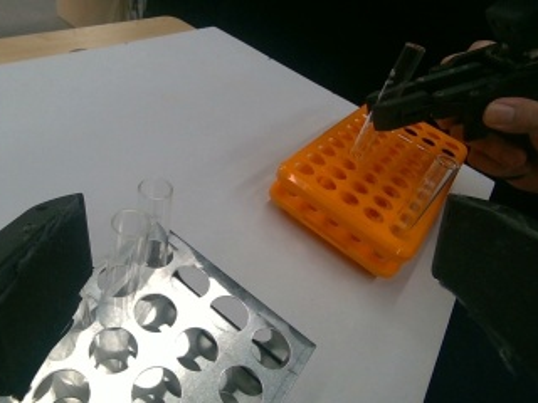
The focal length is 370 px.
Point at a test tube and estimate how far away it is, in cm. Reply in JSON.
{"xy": [155, 188], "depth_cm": 15.7}
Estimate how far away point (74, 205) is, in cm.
8.4
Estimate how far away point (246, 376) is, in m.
0.15
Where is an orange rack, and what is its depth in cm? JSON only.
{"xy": [345, 193], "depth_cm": 30.1}
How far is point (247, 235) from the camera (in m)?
0.30
